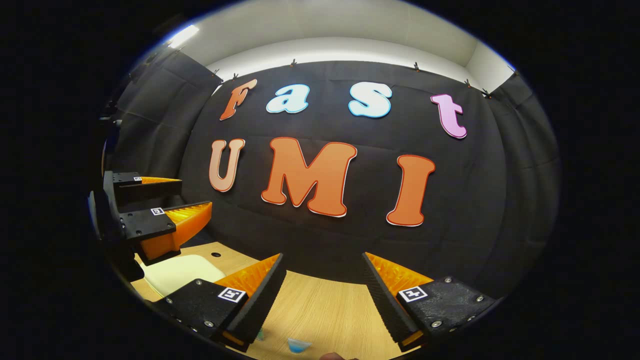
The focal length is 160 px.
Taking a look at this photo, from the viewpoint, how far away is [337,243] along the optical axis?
568 millimetres

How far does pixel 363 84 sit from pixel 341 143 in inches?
13.74

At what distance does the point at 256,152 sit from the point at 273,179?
0.17m

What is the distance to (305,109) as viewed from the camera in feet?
2.01

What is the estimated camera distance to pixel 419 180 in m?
0.49

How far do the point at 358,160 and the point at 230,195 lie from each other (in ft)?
1.97

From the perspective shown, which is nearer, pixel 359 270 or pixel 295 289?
pixel 295 289

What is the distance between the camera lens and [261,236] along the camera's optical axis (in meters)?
0.65

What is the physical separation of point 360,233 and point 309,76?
84.2cm

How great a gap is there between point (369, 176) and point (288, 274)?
1.938 feet

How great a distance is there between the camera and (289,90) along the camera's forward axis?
0.65 meters

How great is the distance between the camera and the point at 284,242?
622mm

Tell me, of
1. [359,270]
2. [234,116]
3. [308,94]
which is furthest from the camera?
[234,116]

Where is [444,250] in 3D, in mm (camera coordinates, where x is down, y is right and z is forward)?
(306, 502, 459)

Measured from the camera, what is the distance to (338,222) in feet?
1.84

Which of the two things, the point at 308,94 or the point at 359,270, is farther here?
the point at 308,94

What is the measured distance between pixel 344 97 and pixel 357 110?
3.69 inches

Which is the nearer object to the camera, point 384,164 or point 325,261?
point 384,164

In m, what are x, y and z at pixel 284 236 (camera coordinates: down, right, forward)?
(0.242, -0.159, 0.619)

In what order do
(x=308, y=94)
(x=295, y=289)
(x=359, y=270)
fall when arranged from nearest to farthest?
(x=295, y=289)
(x=359, y=270)
(x=308, y=94)

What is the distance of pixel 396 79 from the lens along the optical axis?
0.51 meters

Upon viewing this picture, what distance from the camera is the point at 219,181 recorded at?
27.29 inches

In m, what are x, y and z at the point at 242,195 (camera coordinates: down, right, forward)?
(0.057, -0.359, 0.657)
